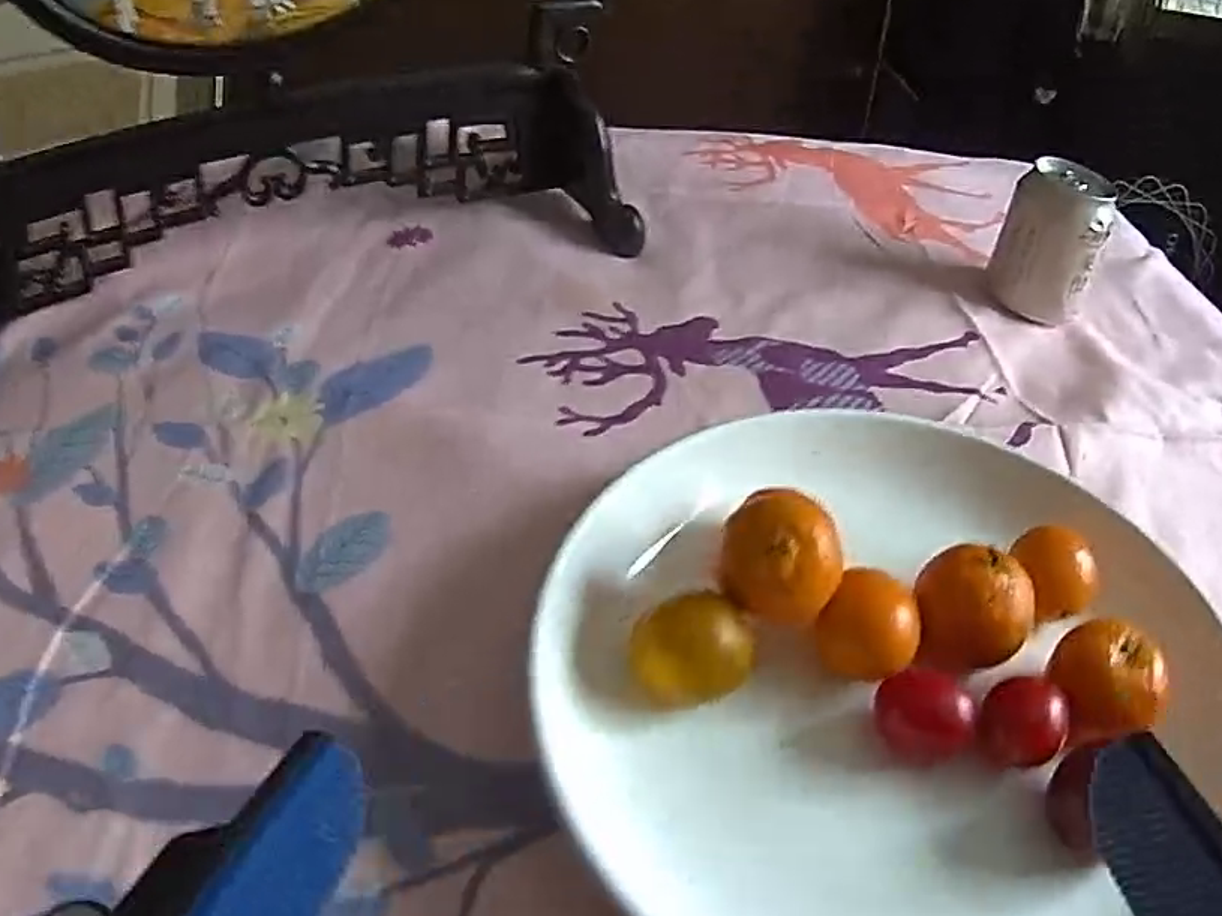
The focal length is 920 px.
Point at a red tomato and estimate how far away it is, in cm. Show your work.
Location: (918, 712)
Opposite edges: (874, 715), (975, 715)
Span in the image = 975 − 874 = 101 px
Physical span ≈ 3.2 cm
Depth = focal length × physical span / span in the image = 920 × 3.2 / 101 = 29.1 cm
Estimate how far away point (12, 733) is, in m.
0.23
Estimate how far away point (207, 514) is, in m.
0.32
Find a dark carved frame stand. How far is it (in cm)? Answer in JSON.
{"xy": [44, 225], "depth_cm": 36.9}
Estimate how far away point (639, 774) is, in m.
0.26
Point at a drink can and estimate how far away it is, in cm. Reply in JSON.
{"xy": [1060, 218], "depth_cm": 49.2}
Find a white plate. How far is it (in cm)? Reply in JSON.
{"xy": [868, 901], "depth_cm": 24.5}
